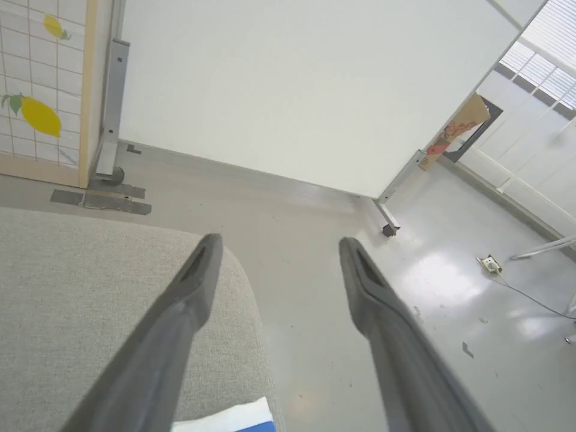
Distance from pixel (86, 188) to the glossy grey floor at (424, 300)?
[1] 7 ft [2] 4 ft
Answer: 2
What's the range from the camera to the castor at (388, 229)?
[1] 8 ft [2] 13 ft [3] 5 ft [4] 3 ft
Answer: 3
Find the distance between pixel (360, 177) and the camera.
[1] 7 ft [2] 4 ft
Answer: 2
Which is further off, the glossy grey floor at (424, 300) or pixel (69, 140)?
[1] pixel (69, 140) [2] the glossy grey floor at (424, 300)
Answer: 2
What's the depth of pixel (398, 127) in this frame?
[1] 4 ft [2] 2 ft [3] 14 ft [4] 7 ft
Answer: 1
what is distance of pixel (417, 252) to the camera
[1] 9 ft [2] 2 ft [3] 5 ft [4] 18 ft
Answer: 3
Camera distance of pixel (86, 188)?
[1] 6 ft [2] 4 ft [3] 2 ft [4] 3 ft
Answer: 4
